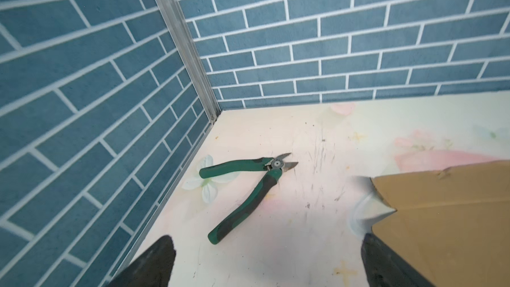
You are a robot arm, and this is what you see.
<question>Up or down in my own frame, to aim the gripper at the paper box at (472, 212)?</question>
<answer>down</answer>
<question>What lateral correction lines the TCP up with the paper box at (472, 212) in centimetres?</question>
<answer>right: 25.3 cm</answer>
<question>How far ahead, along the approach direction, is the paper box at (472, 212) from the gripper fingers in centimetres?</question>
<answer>roughly 10.2 cm</answer>
